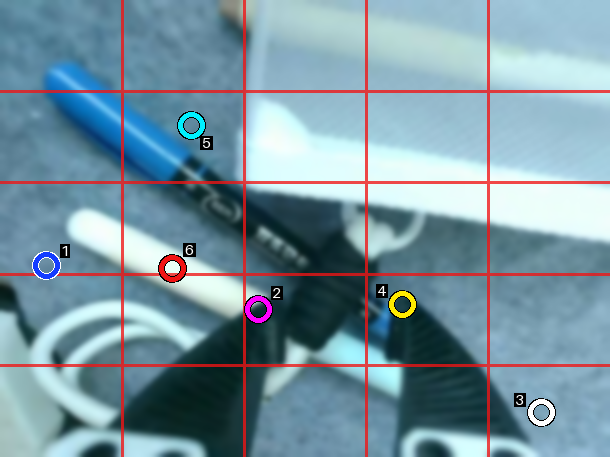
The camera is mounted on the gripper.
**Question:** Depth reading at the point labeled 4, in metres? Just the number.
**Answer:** 0.128

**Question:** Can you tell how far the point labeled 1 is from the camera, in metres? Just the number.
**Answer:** 0.139

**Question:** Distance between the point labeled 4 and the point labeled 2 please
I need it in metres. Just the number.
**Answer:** 0.043

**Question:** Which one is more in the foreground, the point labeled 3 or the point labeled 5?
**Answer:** point labeled 5

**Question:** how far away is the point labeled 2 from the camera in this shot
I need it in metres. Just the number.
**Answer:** 0.124

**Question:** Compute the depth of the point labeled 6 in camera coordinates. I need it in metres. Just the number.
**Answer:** 0.131

